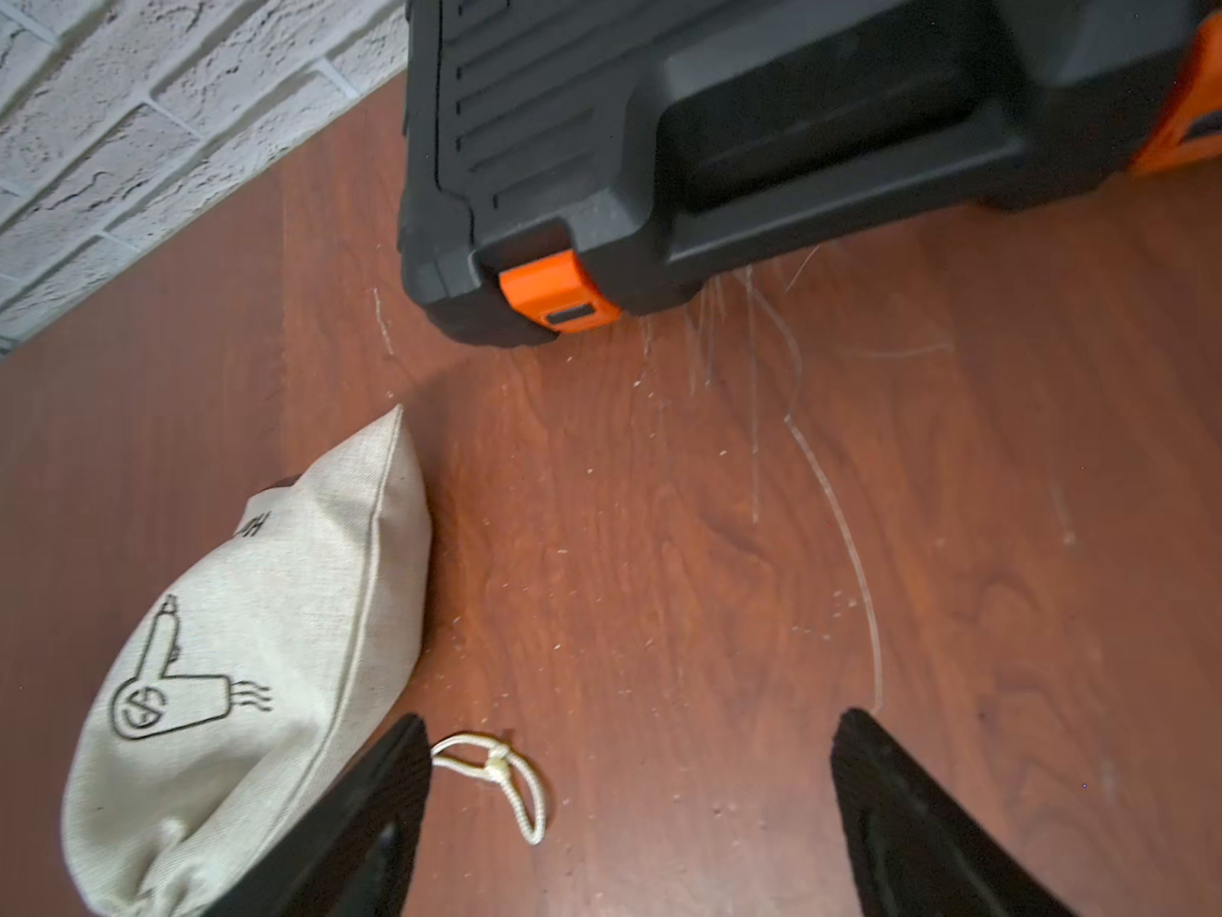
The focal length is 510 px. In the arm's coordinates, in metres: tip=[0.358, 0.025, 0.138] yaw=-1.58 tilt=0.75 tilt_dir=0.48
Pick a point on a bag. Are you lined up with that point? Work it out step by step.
Bag: pixel (243, 676)
Going straight down, the gripper lands at: (766, 640)
Offset right in the picture ≈ -0.233 m
Offset up in the picture ≈ -0.022 m
Picture right, in the arm's axes = (cos(yaw), sin(yaw)) = (cos(-1.58), sin(-1.58)) = (-0.009, -1.000)
Picture up, in the arm's axes = (-sin(yaw), cos(yaw)) = (1.000, -0.009)
Move = offset right × picture right + offset up × picture up = -0.233 × (-0.009, -1.000) + (-0.022) × (1.000, -0.009) = (-0.020, 0.233) m
New position = tip + move = (0.358, 0.025) + (-0.020, 0.233) = (0.338, 0.258) m
Distance to move = √((-0.020)² + 0.233²) = 0.234 m
Lined up (within 0.02 m)? 0.234 ≥ 0.02, so no
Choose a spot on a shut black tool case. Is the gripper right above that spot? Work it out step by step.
Shut black tool case: pixel (719, 119)
Going straight down, the gripper lands at: (766, 640)
Offset right in the picture ≈ -0.001 m
Offset up in the picture ≈ 0.182 m
Picture right, in the arm's axes = (cos(yaw), sin(yaw)) = (cos(-1.58), sin(-1.58)) = (-0.009, -1.000)
Picture up, in the arm's axes = (-sin(yaw), cos(yaw)) = (1.000, -0.009)
Move = offset right × picture right + offset up × picture up = -0.001 × (-0.009, -1.000) + 0.182 × (1.000, -0.009) = (0.182, -0.001) m
New position = tip + move = (0.358, 0.025) + (0.182, -0.001) = (0.540, 0.024) m
Distance to move = √(0.182² + (-0.001)²) = 0.182 m
Lined up (within 0.02 m)? 0.182 ≥ 0.02, so no
